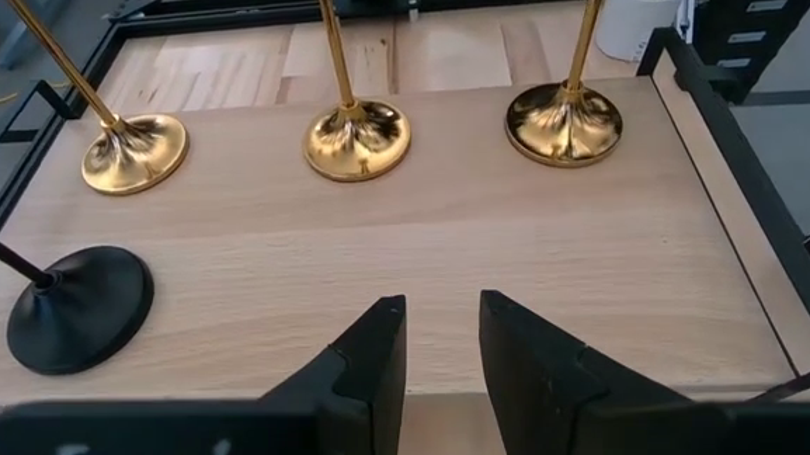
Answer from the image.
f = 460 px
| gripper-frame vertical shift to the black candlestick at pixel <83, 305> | down by 51 mm |
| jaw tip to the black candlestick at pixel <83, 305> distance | 198 mm |
